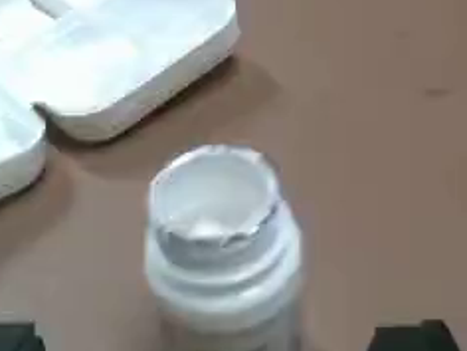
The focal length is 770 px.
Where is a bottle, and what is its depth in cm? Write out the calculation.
Location: (222, 233)
Opposite edges: (147, 280), (303, 280)
Span in pixels = 303 - 147 = 156 px
Real span ≈ 3.1 cm
Depth = focal length * real span / span in pixels = 770 * 3.1 / 156 = 15.3 cm
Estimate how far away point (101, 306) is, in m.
0.199
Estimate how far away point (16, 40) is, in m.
0.280
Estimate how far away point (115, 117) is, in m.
0.244
